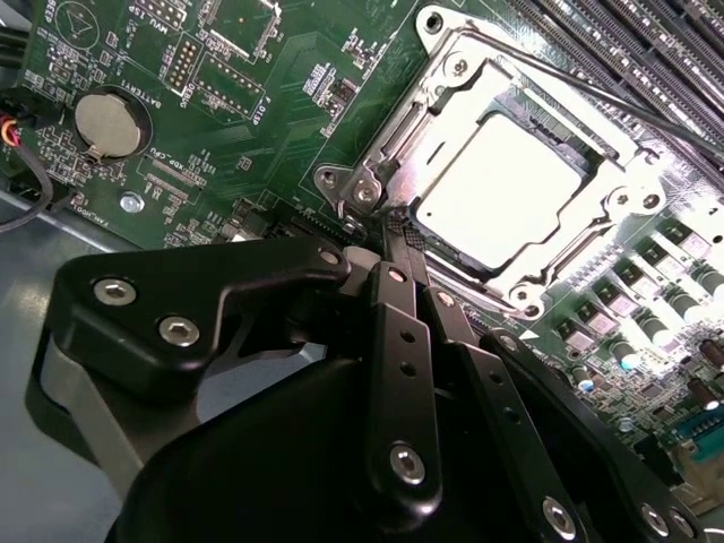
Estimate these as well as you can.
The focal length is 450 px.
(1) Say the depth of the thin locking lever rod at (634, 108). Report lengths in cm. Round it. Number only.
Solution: 13
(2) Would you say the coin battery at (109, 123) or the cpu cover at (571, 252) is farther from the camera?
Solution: cpu cover
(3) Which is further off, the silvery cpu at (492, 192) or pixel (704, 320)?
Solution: pixel (704, 320)
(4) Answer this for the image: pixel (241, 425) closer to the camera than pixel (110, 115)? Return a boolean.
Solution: true
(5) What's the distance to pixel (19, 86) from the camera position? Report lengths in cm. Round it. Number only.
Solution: 14
